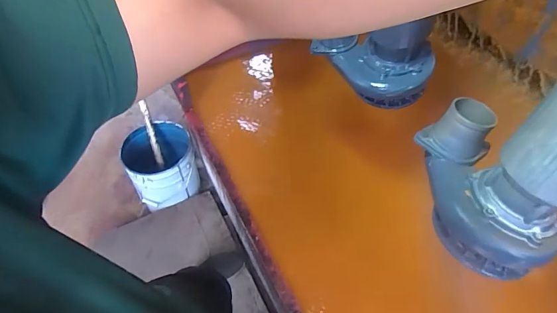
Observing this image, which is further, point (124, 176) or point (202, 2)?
point (124, 176)

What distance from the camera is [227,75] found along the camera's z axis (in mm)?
1525

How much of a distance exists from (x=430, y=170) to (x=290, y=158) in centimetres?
75.7

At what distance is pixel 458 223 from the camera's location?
1.906ft

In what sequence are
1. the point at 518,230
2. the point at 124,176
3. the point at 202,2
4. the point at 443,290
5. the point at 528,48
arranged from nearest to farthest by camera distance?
the point at 202,2 < the point at 518,230 < the point at 443,290 < the point at 528,48 < the point at 124,176

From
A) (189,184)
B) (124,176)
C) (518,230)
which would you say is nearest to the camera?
(518,230)

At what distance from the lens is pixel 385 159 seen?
49.41 inches

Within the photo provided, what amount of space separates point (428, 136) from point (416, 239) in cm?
67.9

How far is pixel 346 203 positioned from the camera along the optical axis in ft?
4.177

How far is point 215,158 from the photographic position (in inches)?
49.05

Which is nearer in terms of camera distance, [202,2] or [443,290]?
[202,2]

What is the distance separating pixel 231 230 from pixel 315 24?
142.8cm

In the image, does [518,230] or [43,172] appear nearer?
[43,172]

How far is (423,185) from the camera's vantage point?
119.6cm

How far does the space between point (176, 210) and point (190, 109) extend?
19.80 inches

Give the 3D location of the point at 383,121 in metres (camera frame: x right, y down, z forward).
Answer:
(0.359, -0.121, 1.275)

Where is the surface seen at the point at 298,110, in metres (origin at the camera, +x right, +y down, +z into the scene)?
(0.073, -0.171, 1.384)

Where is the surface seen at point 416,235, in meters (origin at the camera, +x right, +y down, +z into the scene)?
(0.440, 0.251, 1.193)

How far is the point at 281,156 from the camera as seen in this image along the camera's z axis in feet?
4.424

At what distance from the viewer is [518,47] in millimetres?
1315

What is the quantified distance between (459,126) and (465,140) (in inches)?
0.95

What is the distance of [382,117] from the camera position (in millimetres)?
1276

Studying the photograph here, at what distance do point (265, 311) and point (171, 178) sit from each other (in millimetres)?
630
